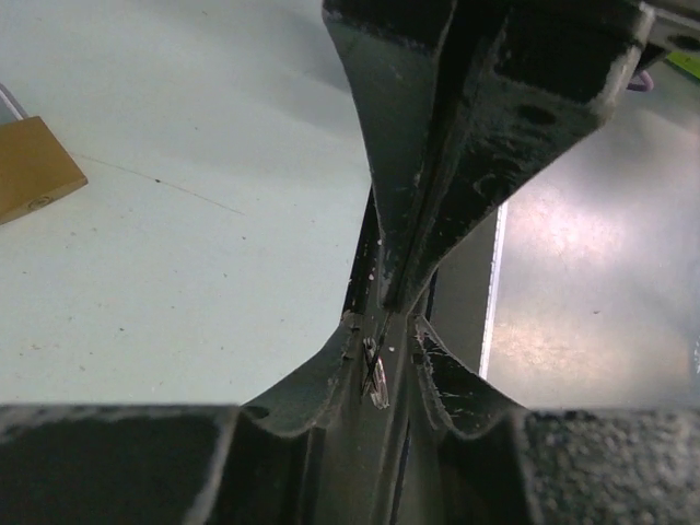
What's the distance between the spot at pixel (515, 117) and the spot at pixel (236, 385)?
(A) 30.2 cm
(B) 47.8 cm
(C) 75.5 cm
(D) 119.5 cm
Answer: A
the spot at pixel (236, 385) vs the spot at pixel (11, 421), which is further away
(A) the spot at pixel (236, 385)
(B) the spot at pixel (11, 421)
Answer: A
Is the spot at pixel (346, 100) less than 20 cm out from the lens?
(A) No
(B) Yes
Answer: A
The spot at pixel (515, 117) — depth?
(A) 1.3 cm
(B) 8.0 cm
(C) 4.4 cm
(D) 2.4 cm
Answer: B
